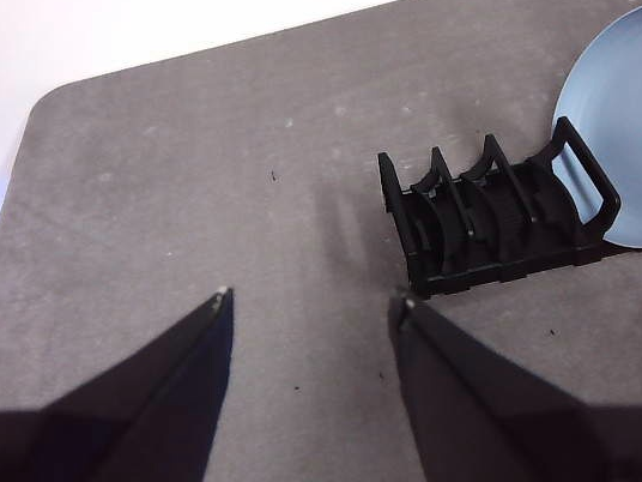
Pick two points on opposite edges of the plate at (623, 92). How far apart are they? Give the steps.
Actual span ≈ 19.9 cm
Edge pixels: (619, 18), (619, 243)
Apparent span = 243 − 18 = 225 px
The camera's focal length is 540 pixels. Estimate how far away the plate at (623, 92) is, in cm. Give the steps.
Depth = focal length × actual span / apparent span = 540 × 19.9 / 225 = 47.8 cm
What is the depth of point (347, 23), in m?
0.805
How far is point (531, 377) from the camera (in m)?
0.088
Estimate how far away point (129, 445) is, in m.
0.075
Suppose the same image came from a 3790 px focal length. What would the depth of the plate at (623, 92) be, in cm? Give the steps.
Depth = focal length × actual span / apparent span = 3790 × 19.9 / 225 = 335.2 cm
